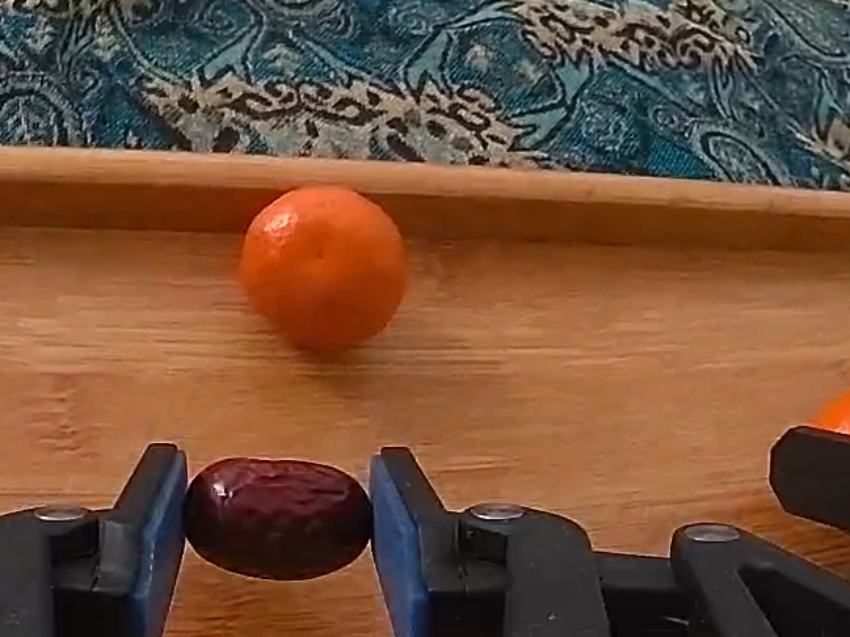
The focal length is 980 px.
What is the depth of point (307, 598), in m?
0.178
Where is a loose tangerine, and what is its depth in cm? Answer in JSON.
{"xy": [322, 266], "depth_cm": 20.4}
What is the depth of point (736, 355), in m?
0.237
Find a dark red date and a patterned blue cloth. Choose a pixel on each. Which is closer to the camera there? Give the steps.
Dark red date: at (276, 519), depth ≈ 13.0 cm
Patterned blue cloth: at (158, 21), depth ≈ 30.7 cm
Depths: 13.0 < 30.7
Closer: dark red date
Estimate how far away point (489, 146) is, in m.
0.293
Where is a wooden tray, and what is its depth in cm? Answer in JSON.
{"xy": [552, 401], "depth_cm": 21.9}
